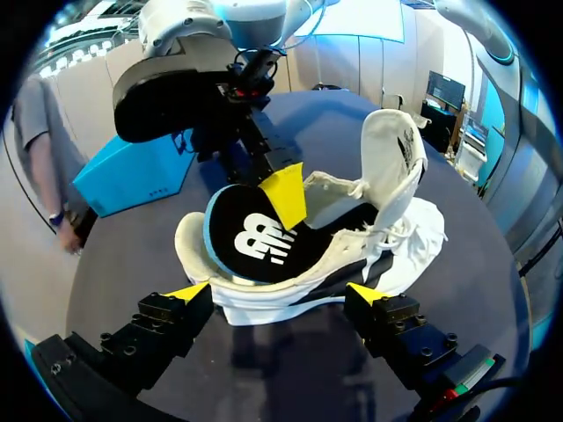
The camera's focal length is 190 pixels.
Operator: Nearer to camera: the tongue at 391,149, or point 288,269?
Robot: The tongue at 391,149.
Operator: Which is the far one, point 292,185 or point 149,314?
Robot: Point 292,185.
Operator: If I'm looking through this camera, how far away is point 222,176? Roughly is fine.
Robot: About 35 centimeters.
